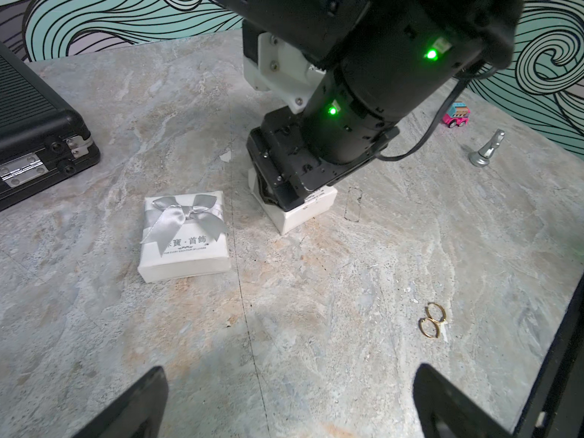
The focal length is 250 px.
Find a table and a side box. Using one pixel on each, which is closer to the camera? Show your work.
Table: pixel (325, 271), depth ≈ 27.2 cm
Side box: pixel (185, 237), depth ≈ 22.4 cm
Comparison: 22.4 < 27.2
Closer: side box
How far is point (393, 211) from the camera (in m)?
0.334
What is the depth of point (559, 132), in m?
0.527
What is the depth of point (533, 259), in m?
0.325
